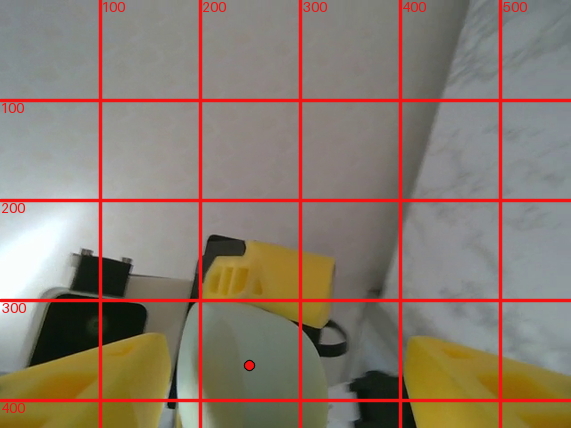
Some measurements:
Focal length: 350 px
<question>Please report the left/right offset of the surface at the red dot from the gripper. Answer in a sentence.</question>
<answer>Centering the tool tip on the surface at the red dot calls for a sideways translation of 0.8 cm left.</answer>
